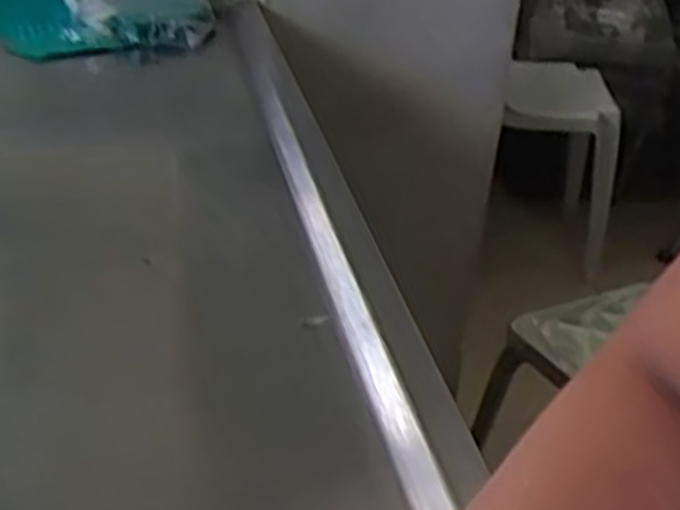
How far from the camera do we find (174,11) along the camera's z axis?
2.954 ft

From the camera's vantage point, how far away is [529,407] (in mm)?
1260

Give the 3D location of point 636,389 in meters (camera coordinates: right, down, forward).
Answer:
(0.084, 0.038, 0.278)

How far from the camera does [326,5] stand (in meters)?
1.025

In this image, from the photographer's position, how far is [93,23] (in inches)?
34.87

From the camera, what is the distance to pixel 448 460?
428 mm

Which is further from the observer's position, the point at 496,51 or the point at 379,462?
the point at 496,51

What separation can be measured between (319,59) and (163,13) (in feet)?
0.770

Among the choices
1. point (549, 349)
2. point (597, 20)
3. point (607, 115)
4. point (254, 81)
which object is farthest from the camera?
point (597, 20)

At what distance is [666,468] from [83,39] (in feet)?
2.470

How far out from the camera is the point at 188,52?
0.893 m

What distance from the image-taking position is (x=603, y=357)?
0.297 meters

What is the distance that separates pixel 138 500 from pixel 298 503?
0.071m

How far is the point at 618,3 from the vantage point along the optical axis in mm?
2636

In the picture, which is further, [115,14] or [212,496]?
[115,14]

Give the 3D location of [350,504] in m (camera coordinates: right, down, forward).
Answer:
(0.004, 0.110, 0.423)

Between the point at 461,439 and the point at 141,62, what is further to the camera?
the point at 141,62

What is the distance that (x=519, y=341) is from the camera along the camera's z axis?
1356 millimetres

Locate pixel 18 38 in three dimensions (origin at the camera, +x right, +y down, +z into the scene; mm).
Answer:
(-316, -212, 939)

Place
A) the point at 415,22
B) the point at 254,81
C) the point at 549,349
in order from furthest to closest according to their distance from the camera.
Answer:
1. the point at 549,349
2. the point at 415,22
3. the point at 254,81

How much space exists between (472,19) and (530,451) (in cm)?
90.5

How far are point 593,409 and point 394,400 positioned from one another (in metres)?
0.185

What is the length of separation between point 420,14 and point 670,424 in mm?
881
